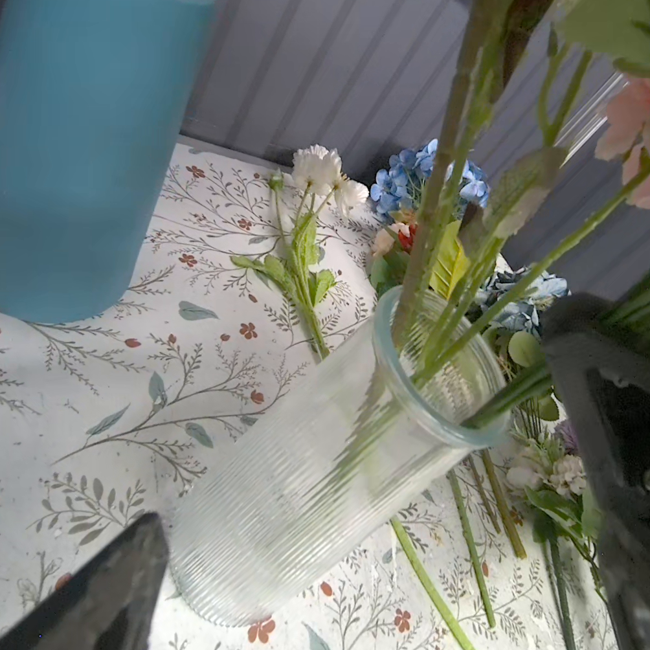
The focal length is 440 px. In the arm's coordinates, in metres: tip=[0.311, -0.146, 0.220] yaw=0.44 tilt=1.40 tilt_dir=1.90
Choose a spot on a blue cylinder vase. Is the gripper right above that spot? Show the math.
Blue cylinder vase: at (109, 6)
Spot straight below the gripper: below the image
Error right in the image ≈ -0.129 m
Error up in the image ≈ 0.165 m
Image right, in the arm's axes = (cos(yaw), sin(yaw)) = (cos(0.44), sin(0.44)) = (0.905, 0.426)
Image up, in the arm's axes = (-sin(yaw), cos(yaw)) = (-0.426, 0.905)
Move = error right * image right + error up * image up = -0.129 * (0.905, 0.426) + 0.165 * (-0.426, 0.905) = (-0.187, 0.094) m
Target = tip + move = (0.311, -0.146) + (-0.187, 0.094) = (0.124, -0.052) m
Distance to move = sqrt((-0.187)^2 + 0.094^2) = 0.209 m
Lined up (within 0.02 m)? 0.209 >= 0.02, so no
